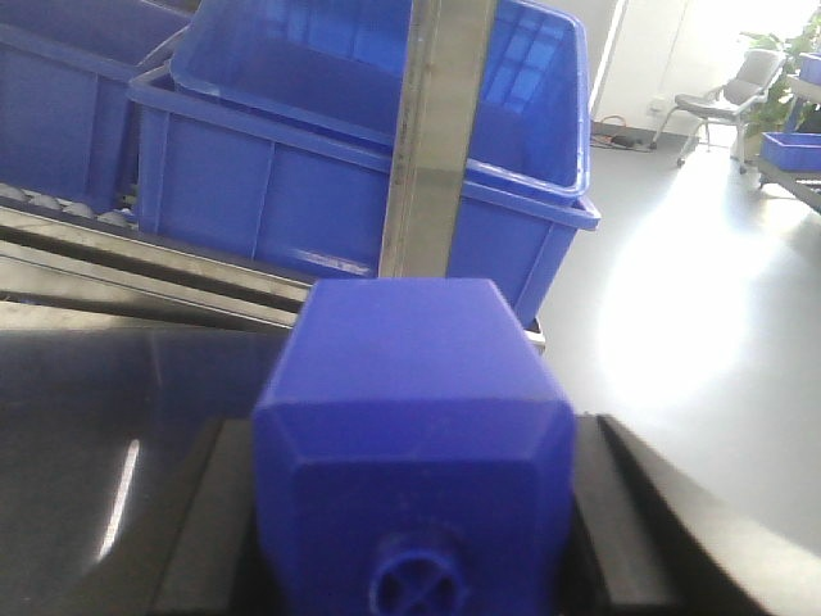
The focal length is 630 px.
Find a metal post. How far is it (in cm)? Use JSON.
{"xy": [449, 32], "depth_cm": 49.3}
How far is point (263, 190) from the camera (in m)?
0.641
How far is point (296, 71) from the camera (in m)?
0.876
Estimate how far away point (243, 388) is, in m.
0.554
